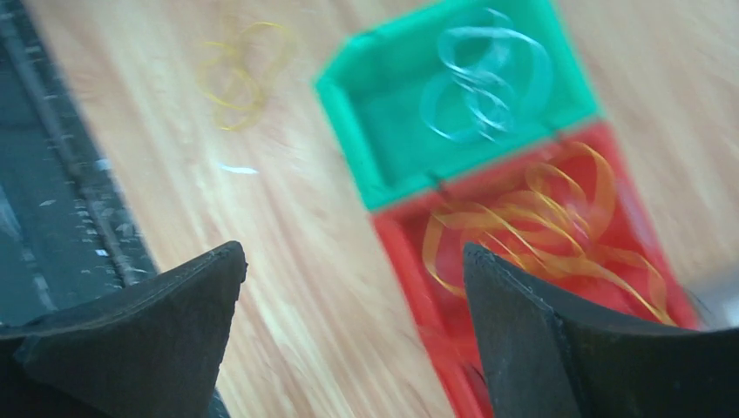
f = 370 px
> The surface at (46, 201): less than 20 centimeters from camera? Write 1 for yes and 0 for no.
0
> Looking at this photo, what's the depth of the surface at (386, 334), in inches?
13.3 inches
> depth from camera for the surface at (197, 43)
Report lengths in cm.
34.8 centimeters
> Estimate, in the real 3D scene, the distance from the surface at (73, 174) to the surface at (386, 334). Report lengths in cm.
33.3 centimeters
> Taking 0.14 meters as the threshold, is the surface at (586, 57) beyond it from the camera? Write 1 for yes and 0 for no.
1
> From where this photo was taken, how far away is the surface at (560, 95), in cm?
26.8 centimeters
